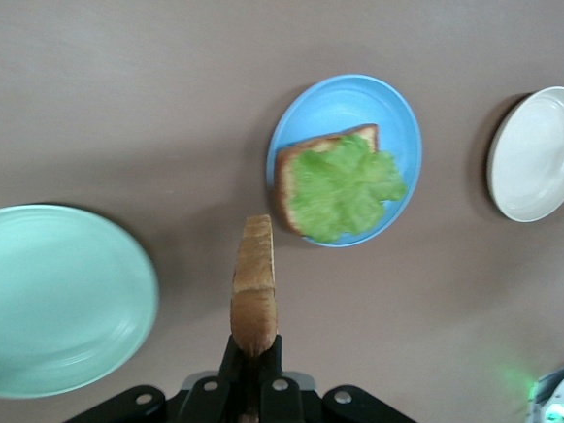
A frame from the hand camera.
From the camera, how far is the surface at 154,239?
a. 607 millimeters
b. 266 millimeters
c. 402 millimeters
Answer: c. 402 millimeters
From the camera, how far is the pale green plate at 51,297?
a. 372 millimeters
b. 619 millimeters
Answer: a. 372 millimeters
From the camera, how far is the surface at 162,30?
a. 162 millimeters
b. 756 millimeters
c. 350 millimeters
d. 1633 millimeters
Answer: c. 350 millimeters
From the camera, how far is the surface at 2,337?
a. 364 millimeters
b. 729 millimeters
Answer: a. 364 millimeters
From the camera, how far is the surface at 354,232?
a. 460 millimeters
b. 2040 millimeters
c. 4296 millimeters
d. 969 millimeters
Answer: a. 460 millimeters
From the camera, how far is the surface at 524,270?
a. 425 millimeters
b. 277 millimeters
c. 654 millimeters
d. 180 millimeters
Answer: c. 654 millimeters
